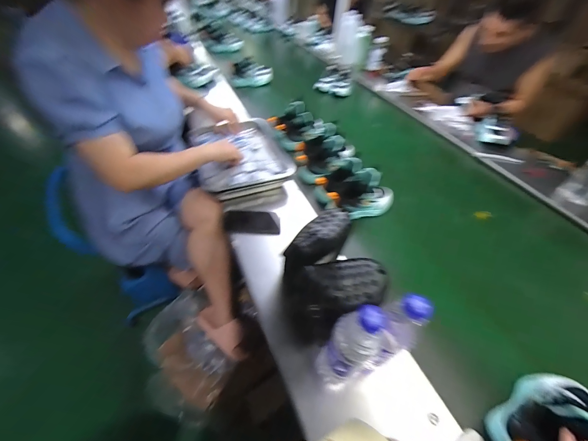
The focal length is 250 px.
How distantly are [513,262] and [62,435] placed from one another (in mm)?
1842

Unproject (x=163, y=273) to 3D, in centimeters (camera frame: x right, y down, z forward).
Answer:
(-54.0, 22.0, 103.5)

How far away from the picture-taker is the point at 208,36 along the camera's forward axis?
2263mm

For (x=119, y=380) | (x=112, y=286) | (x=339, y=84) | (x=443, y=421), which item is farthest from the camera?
(x=339, y=84)

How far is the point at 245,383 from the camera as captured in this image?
86.2 centimetres

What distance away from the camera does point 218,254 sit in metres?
0.75

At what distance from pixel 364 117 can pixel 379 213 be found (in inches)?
26.09

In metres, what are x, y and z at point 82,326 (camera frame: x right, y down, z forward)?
(-0.849, 0.425, 1.008)

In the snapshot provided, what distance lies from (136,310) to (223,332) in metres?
0.56

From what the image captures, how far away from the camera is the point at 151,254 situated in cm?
77.7

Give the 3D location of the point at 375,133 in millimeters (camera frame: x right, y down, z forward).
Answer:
(364, -388, 1117)

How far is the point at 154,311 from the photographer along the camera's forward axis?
111.4 cm

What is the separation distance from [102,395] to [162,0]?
1505 mm

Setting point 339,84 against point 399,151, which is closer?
point 399,151

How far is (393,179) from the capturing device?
36.22 inches

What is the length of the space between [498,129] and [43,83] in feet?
4.89

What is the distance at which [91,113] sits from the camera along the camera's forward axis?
497mm

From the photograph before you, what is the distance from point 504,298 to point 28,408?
178.4 cm

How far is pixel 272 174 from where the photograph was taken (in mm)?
746

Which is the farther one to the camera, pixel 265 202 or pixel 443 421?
pixel 265 202

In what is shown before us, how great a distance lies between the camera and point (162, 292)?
42.81 inches

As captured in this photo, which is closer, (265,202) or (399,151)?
(265,202)

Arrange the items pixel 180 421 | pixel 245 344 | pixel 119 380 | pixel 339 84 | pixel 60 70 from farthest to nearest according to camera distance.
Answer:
pixel 339 84
pixel 119 380
pixel 180 421
pixel 245 344
pixel 60 70
